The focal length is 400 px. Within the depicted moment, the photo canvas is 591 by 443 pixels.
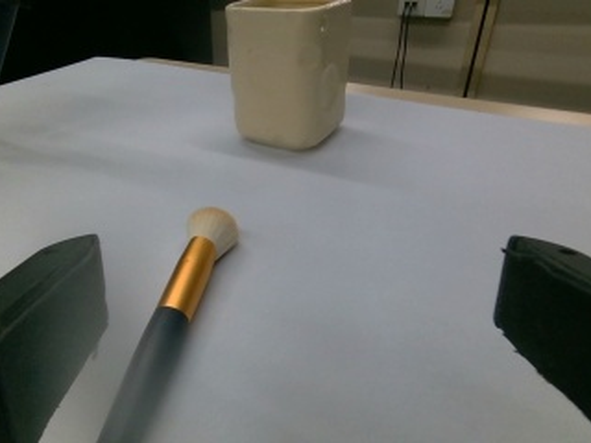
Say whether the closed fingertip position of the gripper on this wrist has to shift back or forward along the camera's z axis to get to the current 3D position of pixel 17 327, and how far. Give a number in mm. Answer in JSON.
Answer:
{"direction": "back", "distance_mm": 57}

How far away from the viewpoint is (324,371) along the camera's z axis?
0.168 metres

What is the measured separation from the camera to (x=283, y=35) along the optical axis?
0.283 m

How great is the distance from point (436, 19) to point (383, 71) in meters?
0.242

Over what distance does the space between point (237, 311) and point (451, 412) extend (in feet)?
0.327

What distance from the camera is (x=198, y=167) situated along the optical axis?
0.319 metres

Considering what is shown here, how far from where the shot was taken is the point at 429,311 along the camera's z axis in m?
0.196

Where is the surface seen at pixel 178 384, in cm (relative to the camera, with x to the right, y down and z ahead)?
(-4.9, 6.8, 16.2)

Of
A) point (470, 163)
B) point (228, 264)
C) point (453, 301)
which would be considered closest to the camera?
point (453, 301)

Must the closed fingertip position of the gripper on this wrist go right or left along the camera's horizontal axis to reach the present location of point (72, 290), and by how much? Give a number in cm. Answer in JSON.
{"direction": "left", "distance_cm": 4.1}

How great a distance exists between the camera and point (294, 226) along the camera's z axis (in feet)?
0.830

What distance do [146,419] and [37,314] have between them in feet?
0.354

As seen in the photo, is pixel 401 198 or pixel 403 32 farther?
pixel 403 32

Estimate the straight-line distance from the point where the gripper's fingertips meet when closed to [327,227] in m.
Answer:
0.139

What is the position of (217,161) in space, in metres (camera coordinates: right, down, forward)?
(-0.065, -0.049, 0.325)

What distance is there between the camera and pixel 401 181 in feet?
0.973

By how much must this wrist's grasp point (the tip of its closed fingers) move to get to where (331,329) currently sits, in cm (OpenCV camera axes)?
(1.7, 4.3, 7.4)

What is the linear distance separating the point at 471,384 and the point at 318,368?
0.199 ft

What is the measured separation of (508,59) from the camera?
4.406ft

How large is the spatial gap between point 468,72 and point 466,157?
1.259m

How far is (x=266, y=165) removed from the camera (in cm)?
32.0

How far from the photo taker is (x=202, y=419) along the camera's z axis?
0.494ft

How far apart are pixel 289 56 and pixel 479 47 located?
4.289 ft

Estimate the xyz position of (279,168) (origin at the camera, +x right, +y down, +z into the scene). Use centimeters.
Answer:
(-1.3, -4.1, 31.4)

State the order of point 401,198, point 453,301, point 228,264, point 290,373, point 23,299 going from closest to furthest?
point 23,299
point 290,373
point 453,301
point 228,264
point 401,198

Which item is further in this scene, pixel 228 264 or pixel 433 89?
pixel 433 89
